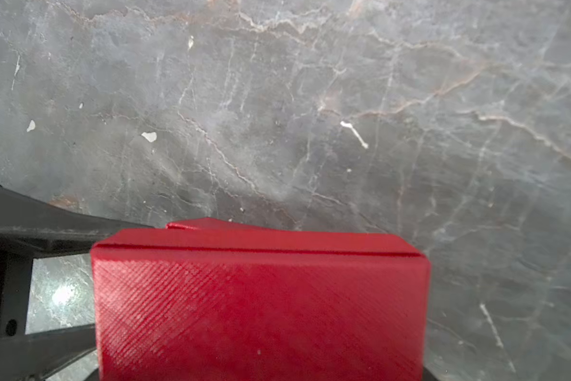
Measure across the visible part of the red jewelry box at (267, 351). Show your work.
Actual size ≈ 8.0 cm
Edges: (99, 351), (422, 351)
Size in pixels = 422 − 99 = 323 px
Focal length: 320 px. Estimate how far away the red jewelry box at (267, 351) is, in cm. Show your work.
Distance = focal length × actual size ÷ size in pixels = 320 × 8.0 ÷ 323 = 7.9 cm
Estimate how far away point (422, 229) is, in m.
0.128
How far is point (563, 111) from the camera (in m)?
0.109
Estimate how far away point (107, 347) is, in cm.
8.0
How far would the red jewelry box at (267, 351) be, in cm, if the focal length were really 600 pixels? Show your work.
Distance = focal length × actual size ÷ size in pixels = 600 × 8.0 ÷ 323 = 14.9 cm
